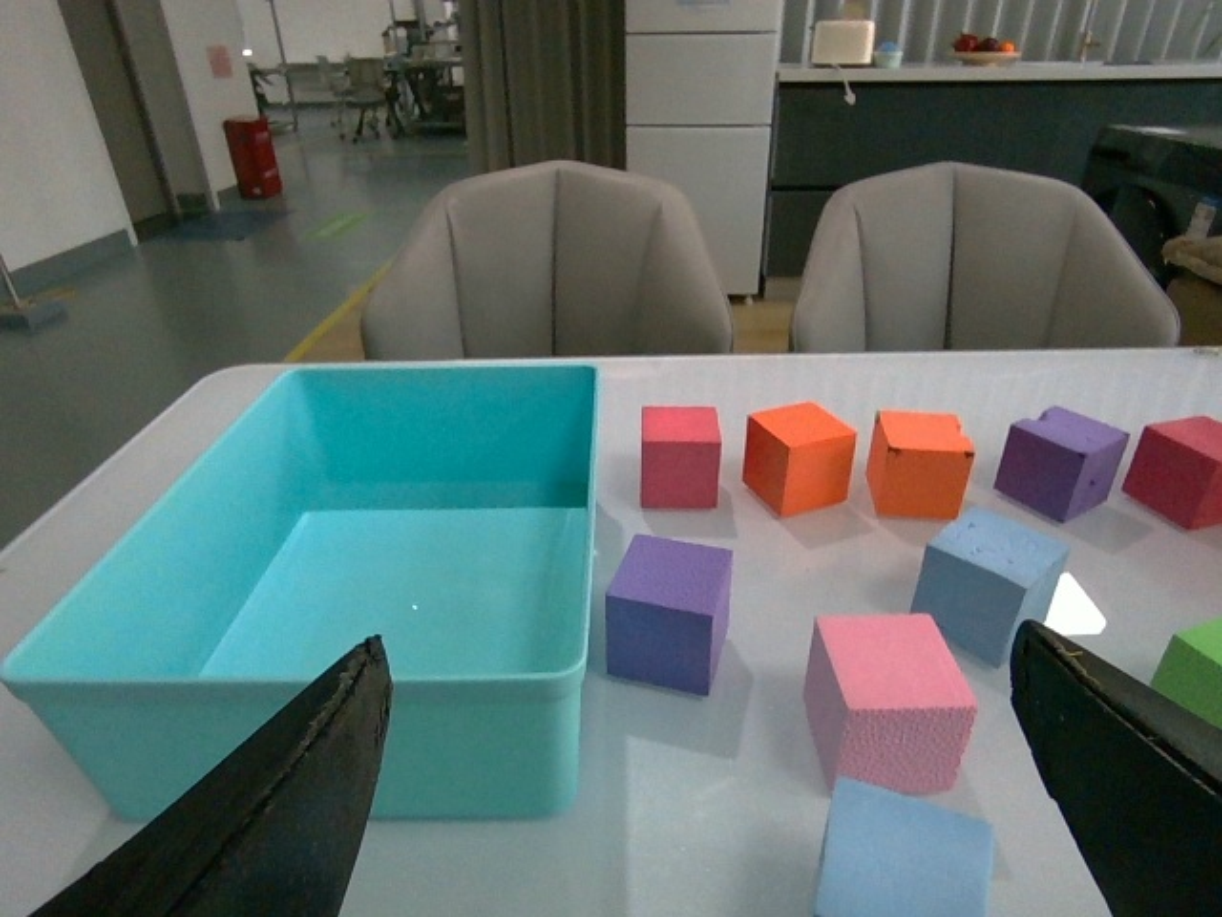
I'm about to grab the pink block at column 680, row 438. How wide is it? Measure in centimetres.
Best guess: 5.7 cm.
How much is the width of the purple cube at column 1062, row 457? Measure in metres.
Just about 0.082 m.
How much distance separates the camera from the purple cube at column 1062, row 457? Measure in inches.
I'd say 21.4 in.
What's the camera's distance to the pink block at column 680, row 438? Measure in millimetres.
It's 556 mm away.
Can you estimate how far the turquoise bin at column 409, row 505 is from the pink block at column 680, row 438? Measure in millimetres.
approx 215 mm
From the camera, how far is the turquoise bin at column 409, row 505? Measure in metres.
0.590 m from the camera.
